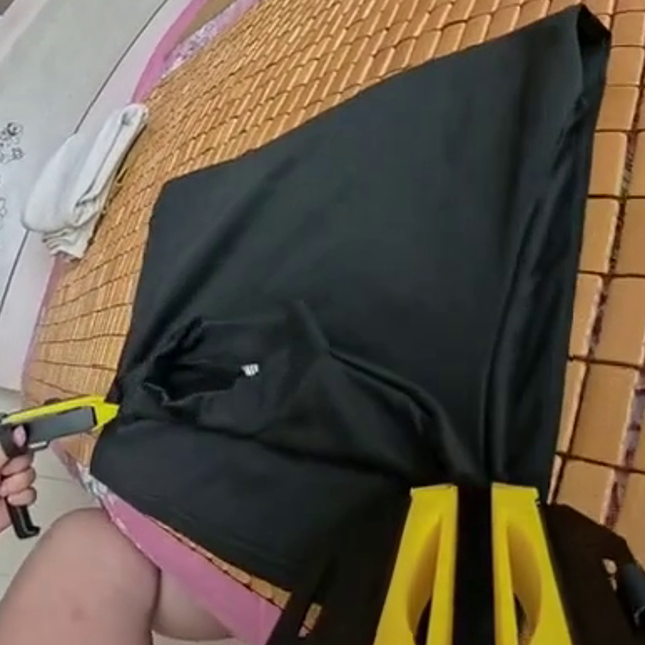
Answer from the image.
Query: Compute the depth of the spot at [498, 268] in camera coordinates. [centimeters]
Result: 19.6
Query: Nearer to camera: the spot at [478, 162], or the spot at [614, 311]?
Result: spot at [614, 311]
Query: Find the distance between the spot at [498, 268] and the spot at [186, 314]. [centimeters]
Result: 29.7
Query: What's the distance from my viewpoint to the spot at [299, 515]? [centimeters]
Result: 24.2
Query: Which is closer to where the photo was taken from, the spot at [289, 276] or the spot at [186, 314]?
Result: spot at [289, 276]
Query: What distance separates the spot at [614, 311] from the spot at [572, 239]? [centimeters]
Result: 3.7
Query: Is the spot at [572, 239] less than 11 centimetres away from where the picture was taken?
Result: No
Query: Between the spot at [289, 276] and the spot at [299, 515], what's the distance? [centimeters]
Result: 15.1
